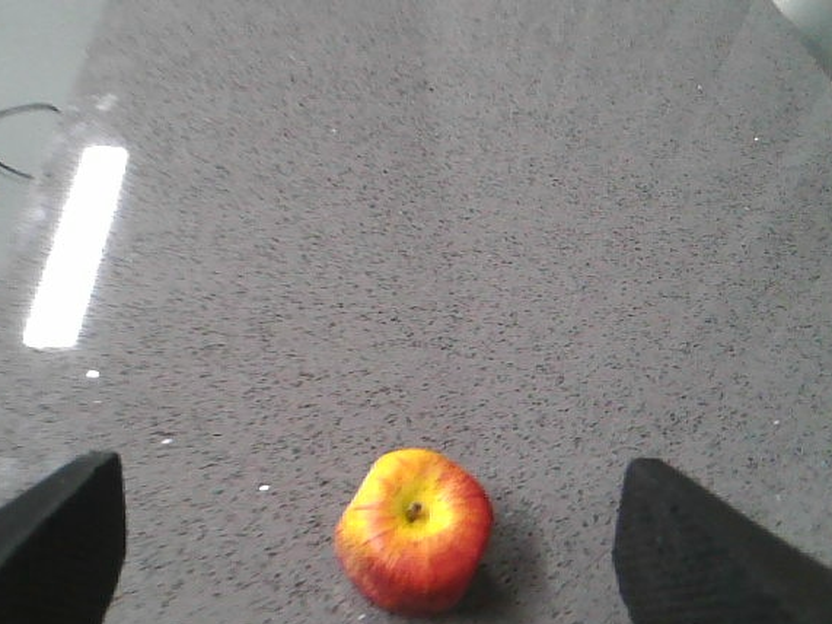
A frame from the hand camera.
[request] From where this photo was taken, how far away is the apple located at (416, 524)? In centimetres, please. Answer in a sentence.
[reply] The camera sees the apple located at (416, 524) at a depth of 31.2 centimetres.
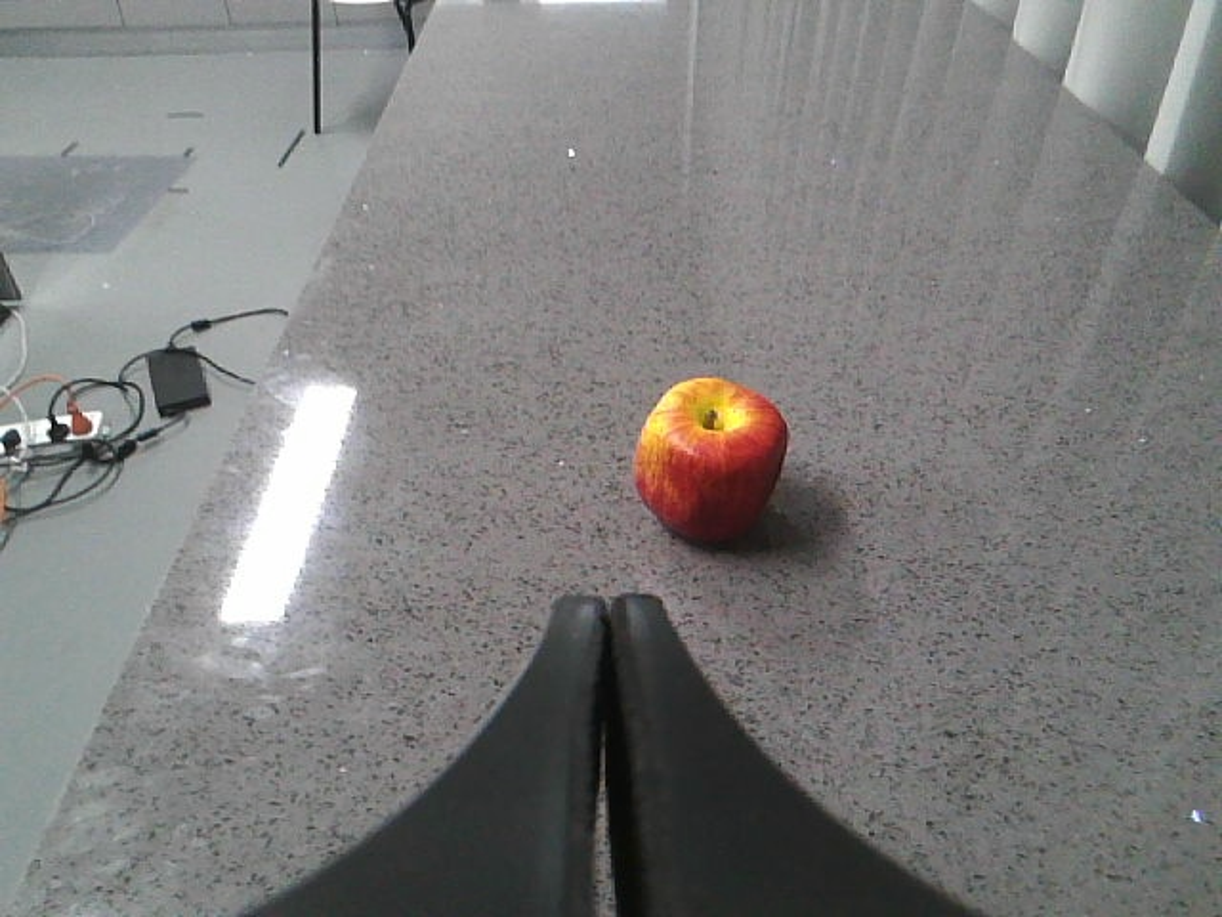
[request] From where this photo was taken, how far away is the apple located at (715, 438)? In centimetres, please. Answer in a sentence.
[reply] The camera sees the apple located at (715, 438) at a depth of 41.6 centimetres.
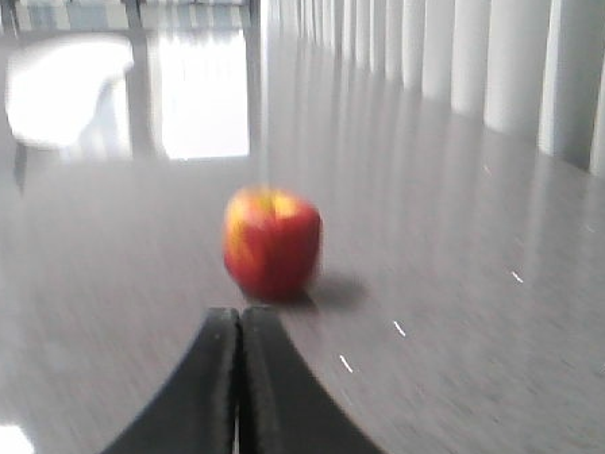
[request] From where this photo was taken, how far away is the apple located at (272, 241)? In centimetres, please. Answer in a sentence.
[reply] The camera sees the apple located at (272, 241) at a depth of 44.8 centimetres.
